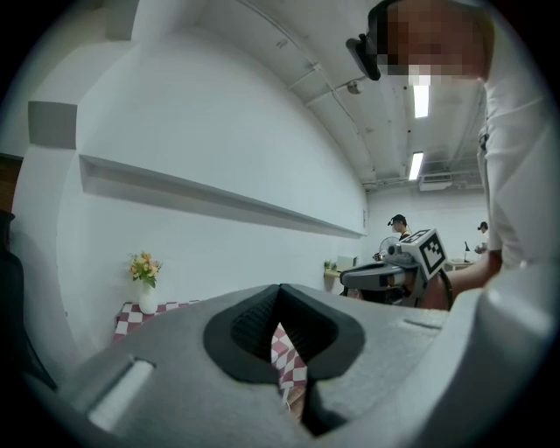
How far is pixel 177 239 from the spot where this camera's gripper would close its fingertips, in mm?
843

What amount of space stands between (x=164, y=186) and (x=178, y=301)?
28.04 inches

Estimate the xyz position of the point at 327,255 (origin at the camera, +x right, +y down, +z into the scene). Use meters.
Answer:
(0.770, 0.519, 2.033)

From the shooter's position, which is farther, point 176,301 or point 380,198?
point 380,198

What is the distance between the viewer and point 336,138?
2204mm

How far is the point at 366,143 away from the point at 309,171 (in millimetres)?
2151

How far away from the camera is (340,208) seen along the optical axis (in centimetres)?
214.0

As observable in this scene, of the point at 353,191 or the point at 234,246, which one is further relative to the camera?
the point at 353,191

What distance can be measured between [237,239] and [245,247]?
0.307 ft

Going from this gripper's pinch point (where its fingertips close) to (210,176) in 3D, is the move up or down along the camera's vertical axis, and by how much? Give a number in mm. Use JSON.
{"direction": "up", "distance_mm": 322}

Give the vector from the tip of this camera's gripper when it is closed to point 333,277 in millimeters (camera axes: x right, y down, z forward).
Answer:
(981, 957, 2121)

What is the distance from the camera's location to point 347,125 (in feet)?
6.028

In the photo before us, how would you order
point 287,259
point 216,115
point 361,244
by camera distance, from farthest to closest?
point 361,244, point 287,259, point 216,115

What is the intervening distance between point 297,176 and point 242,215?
0.690m

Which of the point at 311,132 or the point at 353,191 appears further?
the point at 353,191

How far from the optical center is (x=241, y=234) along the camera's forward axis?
3.245 feet

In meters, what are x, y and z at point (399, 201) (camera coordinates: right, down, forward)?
(4.019, -0.720, 3.530)

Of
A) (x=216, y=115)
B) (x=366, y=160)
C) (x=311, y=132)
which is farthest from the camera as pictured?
(x=366, y=160)

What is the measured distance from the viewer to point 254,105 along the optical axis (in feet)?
2.960

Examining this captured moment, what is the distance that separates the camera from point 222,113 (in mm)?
711

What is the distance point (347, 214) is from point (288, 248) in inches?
66.07

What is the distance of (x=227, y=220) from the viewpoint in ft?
3.011

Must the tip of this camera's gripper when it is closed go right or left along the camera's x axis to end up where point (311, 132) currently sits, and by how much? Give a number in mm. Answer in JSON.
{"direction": "right", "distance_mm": 414}

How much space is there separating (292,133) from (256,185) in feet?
2.750

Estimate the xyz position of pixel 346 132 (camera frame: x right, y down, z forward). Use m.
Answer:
(1.214, -1.668, 2.003)

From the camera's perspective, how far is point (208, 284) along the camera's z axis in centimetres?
79.2

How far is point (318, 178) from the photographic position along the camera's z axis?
1601 millimetres
